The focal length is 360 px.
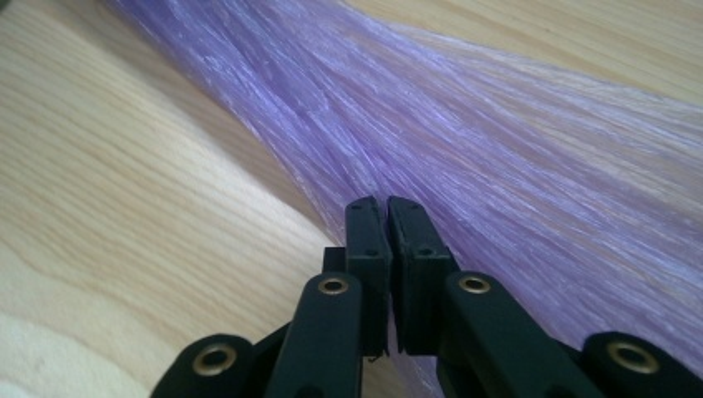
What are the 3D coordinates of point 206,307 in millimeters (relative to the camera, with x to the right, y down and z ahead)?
(-42, 31, 104)

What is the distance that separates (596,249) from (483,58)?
0.310ft

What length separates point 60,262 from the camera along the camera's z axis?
10.7cm

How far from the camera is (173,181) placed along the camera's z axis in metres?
0.123

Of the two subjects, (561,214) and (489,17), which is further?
(489,17)

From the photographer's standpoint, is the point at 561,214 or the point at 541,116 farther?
the point at 541,116

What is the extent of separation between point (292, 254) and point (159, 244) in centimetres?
4.1

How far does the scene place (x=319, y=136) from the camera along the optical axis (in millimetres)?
118

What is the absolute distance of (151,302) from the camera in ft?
0.340

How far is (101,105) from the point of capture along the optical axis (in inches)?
5.40

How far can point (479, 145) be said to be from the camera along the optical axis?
119 millimetres

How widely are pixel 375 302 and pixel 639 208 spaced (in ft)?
0.290

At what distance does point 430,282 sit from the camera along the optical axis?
72mm

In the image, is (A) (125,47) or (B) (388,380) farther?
(A) (125,47)

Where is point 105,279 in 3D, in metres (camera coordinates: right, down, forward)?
(-0.072, 0.024, 0.106)

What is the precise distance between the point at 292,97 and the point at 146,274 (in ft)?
0.249

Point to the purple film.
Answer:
[513, 166]

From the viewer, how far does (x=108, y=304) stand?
0.102 meters
